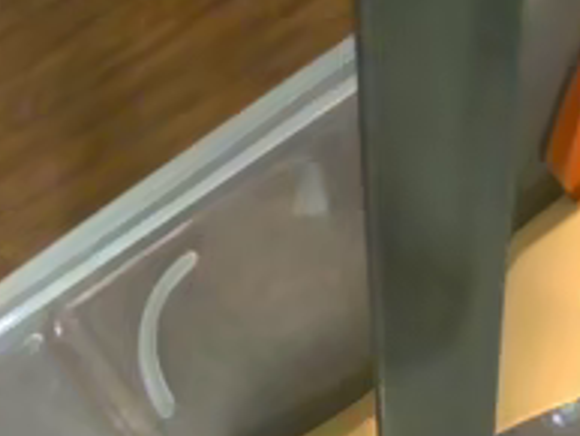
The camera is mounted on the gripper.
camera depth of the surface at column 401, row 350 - 12 cm
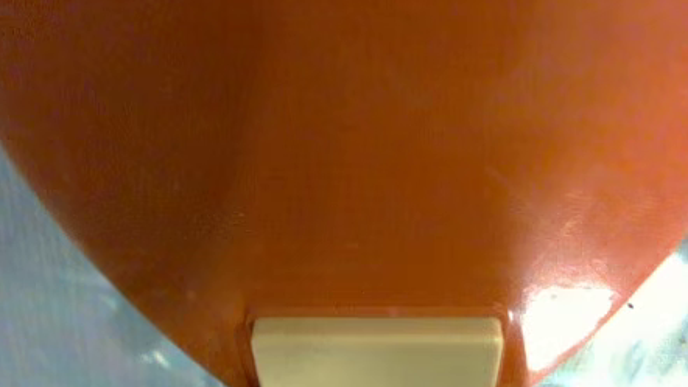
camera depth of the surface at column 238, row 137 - 6 cm
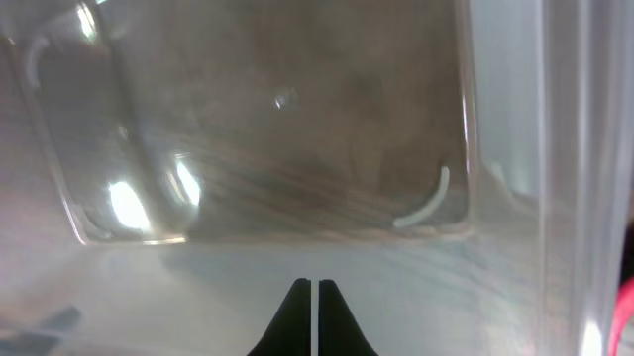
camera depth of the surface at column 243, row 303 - 22 cm
